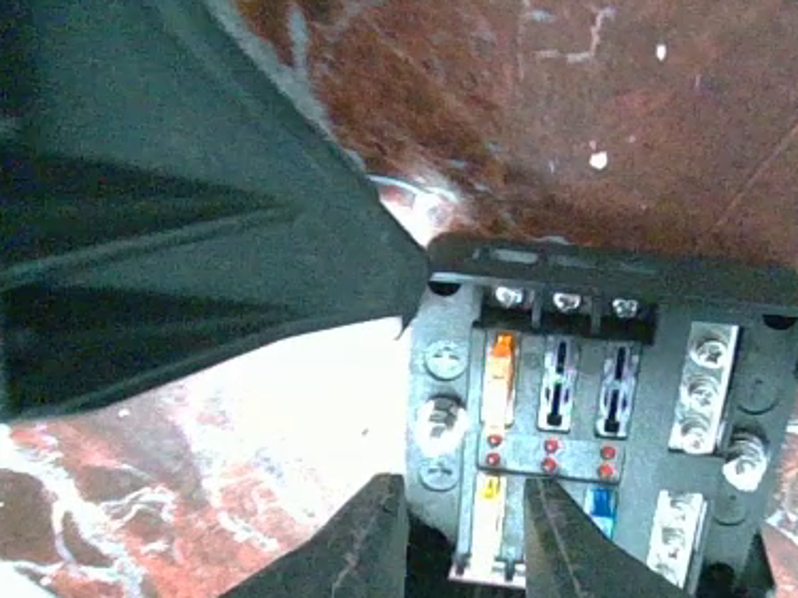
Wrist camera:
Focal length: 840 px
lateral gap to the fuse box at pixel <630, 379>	4 cm right
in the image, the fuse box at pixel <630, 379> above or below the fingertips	above
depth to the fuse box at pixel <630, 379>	17 cm
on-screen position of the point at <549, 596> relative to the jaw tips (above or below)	below
